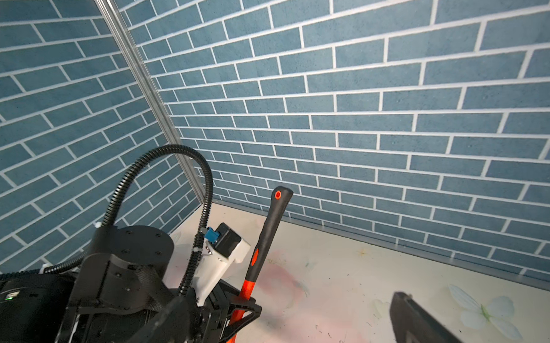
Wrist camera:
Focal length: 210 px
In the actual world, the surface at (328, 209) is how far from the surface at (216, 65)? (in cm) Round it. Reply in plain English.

The estimated distance from the surface at (216, 65) to the surface at (328, 209) is 49 centimeters.

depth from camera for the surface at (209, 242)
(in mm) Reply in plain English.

The distance between the lens and the surface at (209, 242) is 239 millimeters.

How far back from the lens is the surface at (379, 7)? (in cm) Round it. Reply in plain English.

From the lens, the surface at (379, 7) is about 35 centimeters away.

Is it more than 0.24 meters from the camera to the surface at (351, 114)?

Yes.

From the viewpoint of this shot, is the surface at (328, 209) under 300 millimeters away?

No.

